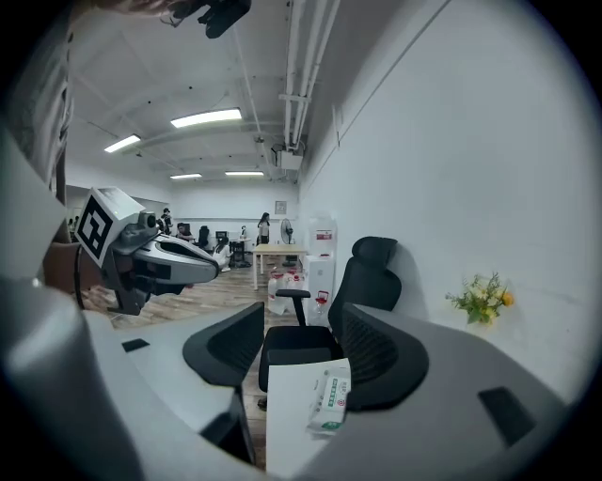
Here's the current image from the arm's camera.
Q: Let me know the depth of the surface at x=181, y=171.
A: It's about 3.93 metres away.
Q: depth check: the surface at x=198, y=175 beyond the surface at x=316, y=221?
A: yes
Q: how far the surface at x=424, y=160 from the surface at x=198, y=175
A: It comes to 5.66 metres.
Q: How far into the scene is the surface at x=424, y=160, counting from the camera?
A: The camera is 0.44 metres from the surface at x=424, y=160.
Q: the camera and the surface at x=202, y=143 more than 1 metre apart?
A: yes
